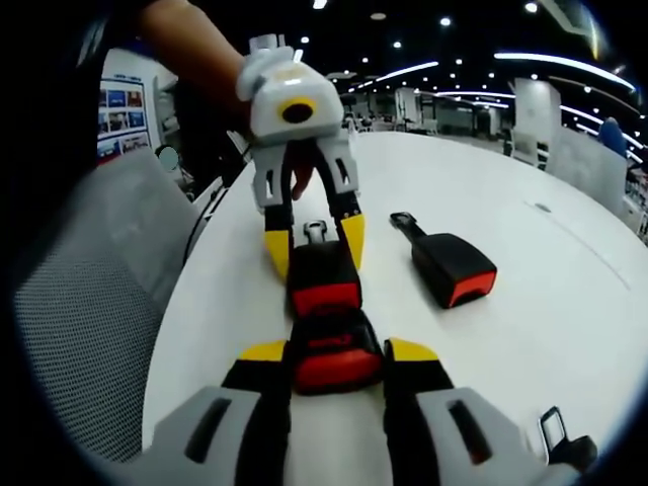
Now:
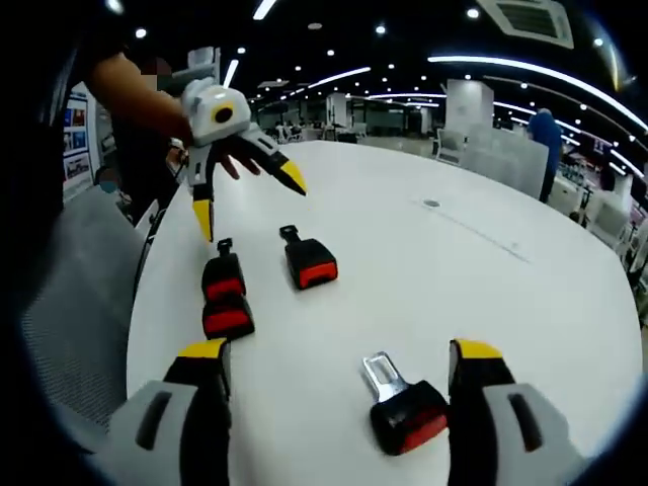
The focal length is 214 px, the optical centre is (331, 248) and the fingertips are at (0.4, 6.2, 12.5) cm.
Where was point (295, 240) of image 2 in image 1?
[419, 234]
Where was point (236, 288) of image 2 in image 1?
[350, 301]
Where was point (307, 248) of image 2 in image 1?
[455, 249]
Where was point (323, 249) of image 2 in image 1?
[476, 252]
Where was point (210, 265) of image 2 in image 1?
[297, 256]
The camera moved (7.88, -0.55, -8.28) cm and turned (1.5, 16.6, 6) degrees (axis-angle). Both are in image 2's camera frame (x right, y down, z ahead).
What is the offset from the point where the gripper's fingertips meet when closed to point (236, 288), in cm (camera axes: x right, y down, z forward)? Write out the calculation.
Same point in image 1: (350, 301)
Lens distortion: too large to triangulate
Depth by eye ≈ 21.0 cm
Right of the camera ≈ -10.1 cm
Down from the camera ≈ 4.2 cm
From the fingertips = (right, down, depth) - fingertips = (-10.1, 4.2, 21.0) - (0.4, 6.2, 12.5) = (-10.5, -2.0, 8.5) cm
Is that point where the fingertips would close? no
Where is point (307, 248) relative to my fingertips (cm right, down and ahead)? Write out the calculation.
Same point in image 1: (455, 249)
Lens distortion: too large to triangulate
Depth by eye ≈ 25.6 cm
Right of the camera = (x - centre x) × depth / focal length = (307 - 331) × 25.6 / 214 = -2.9 cm
Down from the camera = (y - centre y) × depth / focal length = (248 - 248) × 25.6 / 214 = 0.0 cm
From the fingertips = (right, down, depth) - fingertips = (-2.9, 0.0, 25.6) - (0.4, 6.2, 12.5) = (-3.3, -6.2, 13.1) cm
Is that point where the fingertips would close? no
